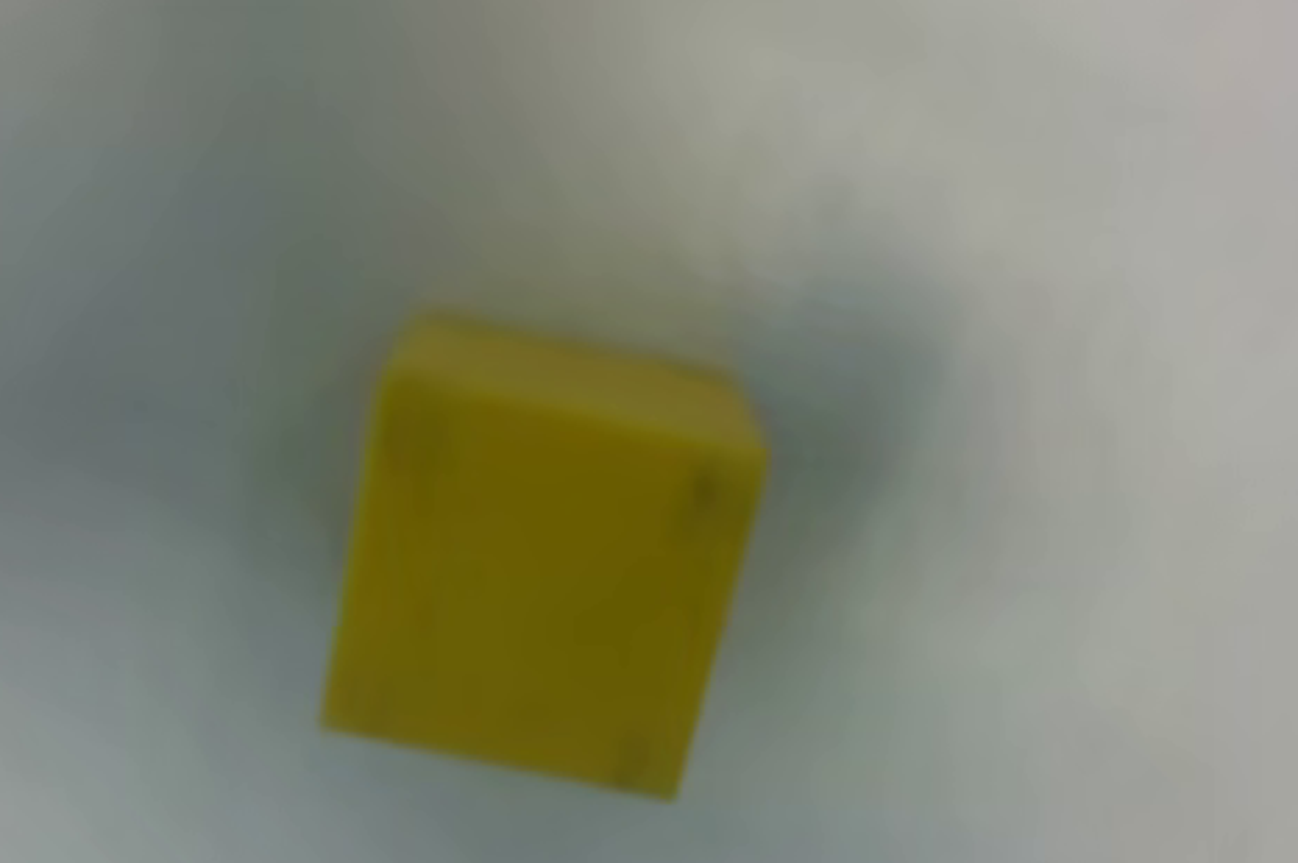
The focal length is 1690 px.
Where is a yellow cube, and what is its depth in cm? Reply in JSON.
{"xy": [538, 560], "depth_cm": 18.8}
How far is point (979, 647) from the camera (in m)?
0.232
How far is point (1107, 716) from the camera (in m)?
0.233
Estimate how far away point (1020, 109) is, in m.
0.205
